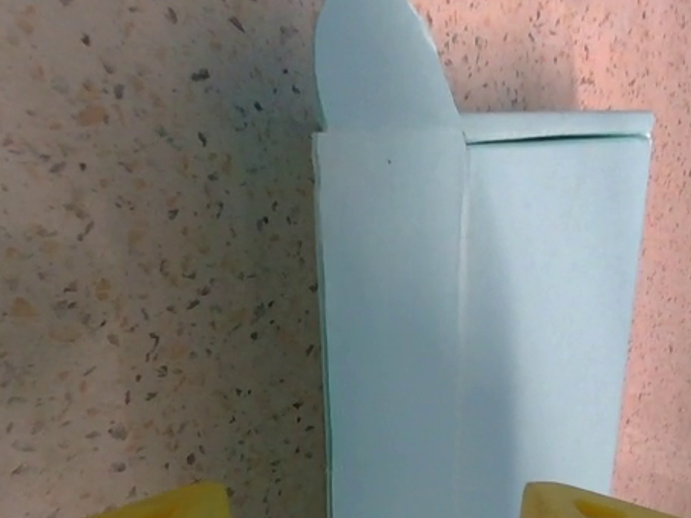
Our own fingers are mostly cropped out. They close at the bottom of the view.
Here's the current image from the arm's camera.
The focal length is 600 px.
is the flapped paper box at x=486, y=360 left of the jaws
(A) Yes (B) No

B

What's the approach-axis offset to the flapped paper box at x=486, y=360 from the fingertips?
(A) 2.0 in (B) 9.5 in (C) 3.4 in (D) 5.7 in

A

